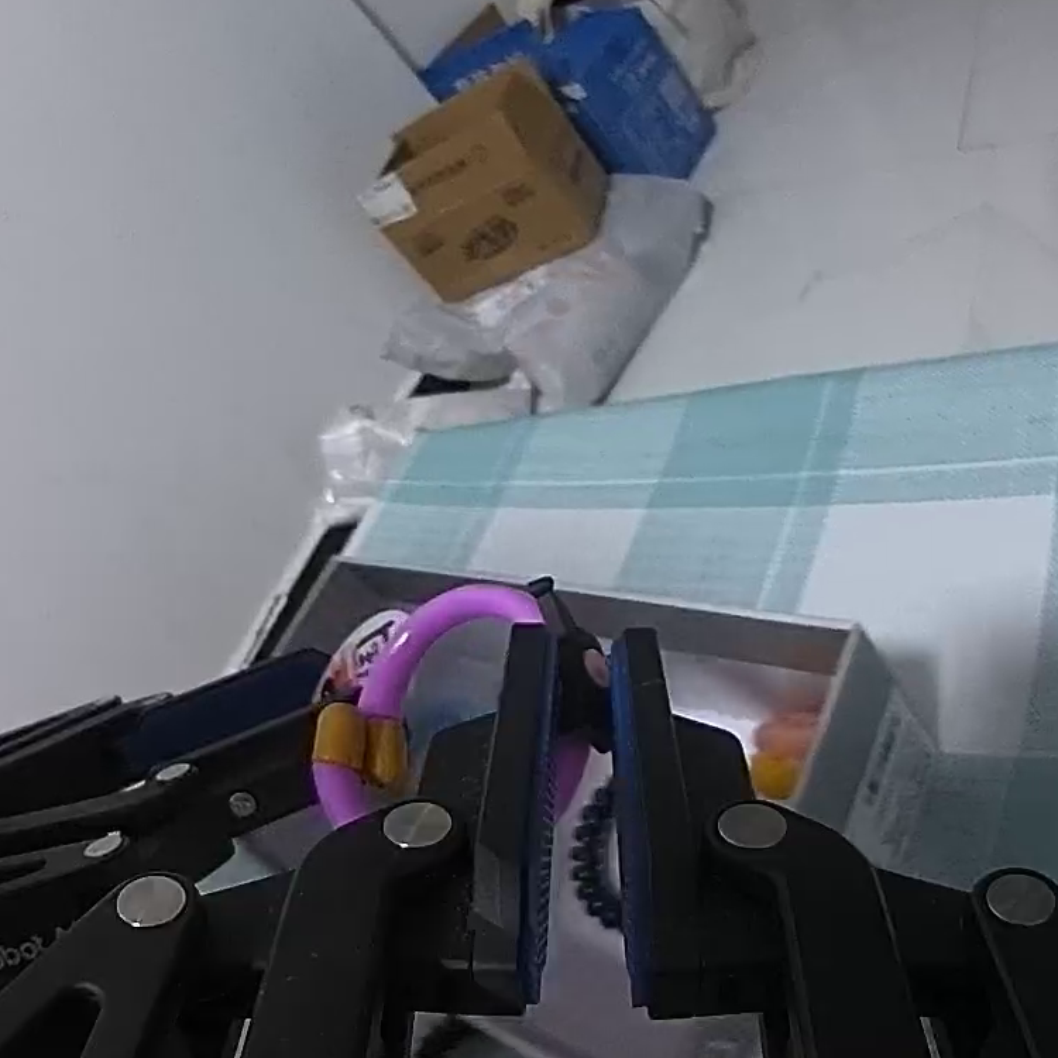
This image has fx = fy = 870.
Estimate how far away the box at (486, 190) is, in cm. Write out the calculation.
Actual span ≈ 29.5 cm
Endpoints: (400, 251), (574, 130)
Span in the image = √((574 - 400)² + (251 - 130)²) = 212 px
Distance from the camera = focal length · actual span / span in the image = 870 · 29.5 / 212 = 121.1 cm
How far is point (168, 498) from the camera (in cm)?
100.5
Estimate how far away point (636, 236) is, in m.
1.157
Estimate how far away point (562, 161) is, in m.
1.127
